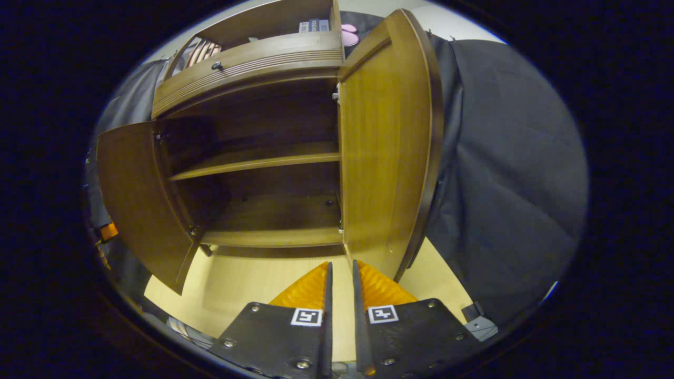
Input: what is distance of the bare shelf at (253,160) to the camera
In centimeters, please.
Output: 35.8 centimetres
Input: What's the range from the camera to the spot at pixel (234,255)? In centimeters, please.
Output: 50.8 centimetres
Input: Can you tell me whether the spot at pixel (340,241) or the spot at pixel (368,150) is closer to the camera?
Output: The spot at pixel (368,150)
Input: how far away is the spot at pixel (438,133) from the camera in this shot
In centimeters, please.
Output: 8.3 centimetres
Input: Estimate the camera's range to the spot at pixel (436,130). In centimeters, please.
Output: 8.2 centimetres
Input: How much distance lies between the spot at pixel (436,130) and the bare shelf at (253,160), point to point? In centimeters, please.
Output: 38.3 centimetres
